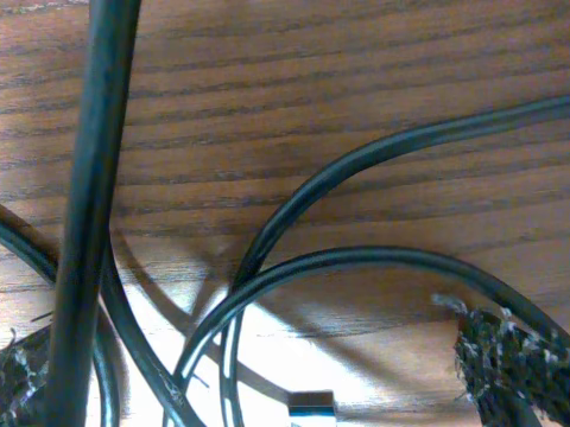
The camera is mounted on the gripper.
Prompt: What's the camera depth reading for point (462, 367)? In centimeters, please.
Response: 9.4 cm.

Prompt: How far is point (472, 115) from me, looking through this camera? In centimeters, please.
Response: 8.6 cm.

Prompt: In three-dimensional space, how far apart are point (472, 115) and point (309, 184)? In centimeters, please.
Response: 3.8 cm.

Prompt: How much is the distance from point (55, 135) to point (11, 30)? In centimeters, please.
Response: 2.3 cm.

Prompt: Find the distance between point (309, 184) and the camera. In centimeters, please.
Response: 8.7 cm.

